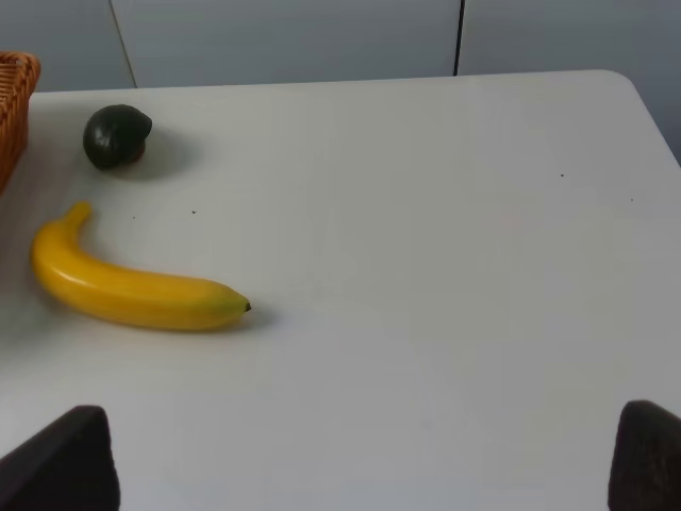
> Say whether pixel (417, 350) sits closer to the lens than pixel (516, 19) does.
Yes
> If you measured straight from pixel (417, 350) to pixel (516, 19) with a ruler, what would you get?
46.1 cm
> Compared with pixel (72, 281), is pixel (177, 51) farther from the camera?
Yes
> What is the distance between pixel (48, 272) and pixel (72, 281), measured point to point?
2.3 cm
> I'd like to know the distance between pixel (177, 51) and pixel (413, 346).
51.4 cm
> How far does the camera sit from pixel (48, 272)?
45.6 cm
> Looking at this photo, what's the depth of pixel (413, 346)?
44.0 cm
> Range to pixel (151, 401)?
41.5 cm
